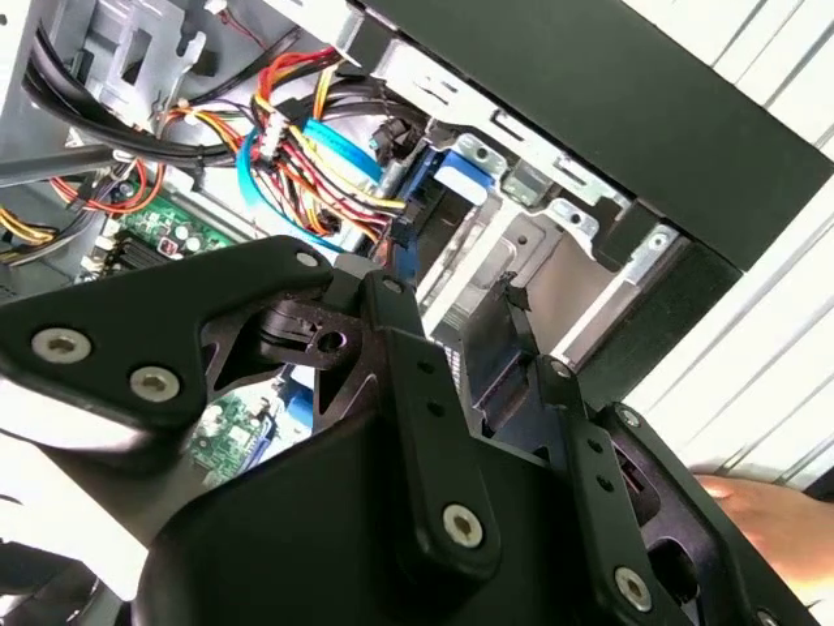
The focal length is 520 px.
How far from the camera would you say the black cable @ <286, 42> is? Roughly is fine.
About 29cm.
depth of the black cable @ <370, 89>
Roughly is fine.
About 24cm.
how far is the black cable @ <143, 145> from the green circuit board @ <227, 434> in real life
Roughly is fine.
About 22cm.
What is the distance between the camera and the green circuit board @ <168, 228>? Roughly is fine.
About 33cm.
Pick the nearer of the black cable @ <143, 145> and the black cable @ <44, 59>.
The black cable @ <44, 59>.
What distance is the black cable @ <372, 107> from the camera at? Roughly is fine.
About 24cm.
